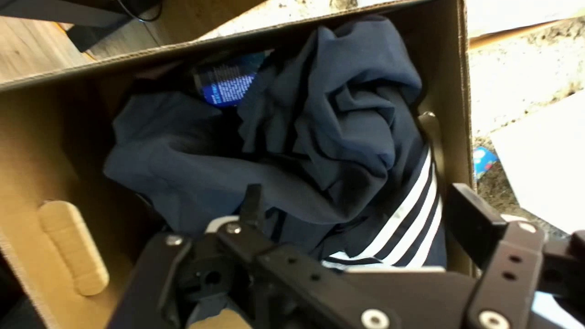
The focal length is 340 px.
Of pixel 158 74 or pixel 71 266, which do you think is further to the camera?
pixel 158 74

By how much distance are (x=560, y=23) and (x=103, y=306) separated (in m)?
0.75

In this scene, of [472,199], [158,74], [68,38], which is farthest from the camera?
[68,38]

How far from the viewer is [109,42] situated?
122.4cm

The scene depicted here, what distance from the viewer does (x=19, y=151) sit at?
0.32 meters

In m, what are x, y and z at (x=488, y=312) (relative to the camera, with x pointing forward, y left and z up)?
(0.072, -0.041, -0.031)

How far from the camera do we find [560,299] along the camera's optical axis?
0.378 feet

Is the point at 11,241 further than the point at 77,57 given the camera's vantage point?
No

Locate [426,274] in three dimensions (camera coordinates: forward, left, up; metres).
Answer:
(0.097, -0.038, -0.032)

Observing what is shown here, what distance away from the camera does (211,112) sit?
38.3cm

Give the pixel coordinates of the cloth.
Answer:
[352, 132]

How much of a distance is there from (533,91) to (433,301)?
0.61 meters

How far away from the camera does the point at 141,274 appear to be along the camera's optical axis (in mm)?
92

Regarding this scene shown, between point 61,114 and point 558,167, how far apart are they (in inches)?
26.43

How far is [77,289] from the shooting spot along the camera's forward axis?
0.34m

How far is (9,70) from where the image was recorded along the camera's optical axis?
4.035 feet

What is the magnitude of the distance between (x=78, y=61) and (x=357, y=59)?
1.32 meters

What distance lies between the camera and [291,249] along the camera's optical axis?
0.318ft
